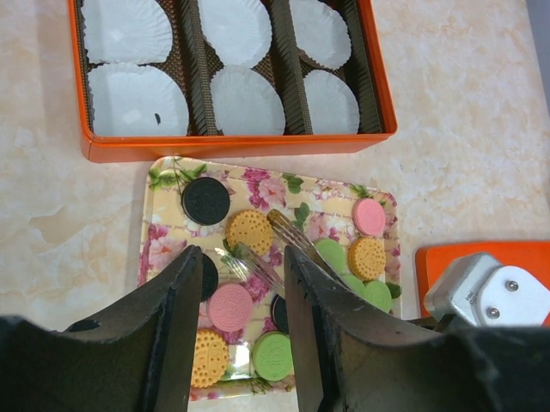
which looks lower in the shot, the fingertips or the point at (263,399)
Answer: The point at (263,399)
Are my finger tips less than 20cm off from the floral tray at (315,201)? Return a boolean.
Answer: False
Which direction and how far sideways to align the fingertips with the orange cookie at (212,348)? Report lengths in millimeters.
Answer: 27mm to the left
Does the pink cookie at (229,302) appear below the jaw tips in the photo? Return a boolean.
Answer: True
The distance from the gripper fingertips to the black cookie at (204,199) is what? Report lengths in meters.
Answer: 0.208m
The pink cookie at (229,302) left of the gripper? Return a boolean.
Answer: True
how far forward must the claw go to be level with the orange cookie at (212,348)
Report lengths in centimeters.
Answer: 3.5cm
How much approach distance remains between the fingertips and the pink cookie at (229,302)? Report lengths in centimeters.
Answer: 7.4cm
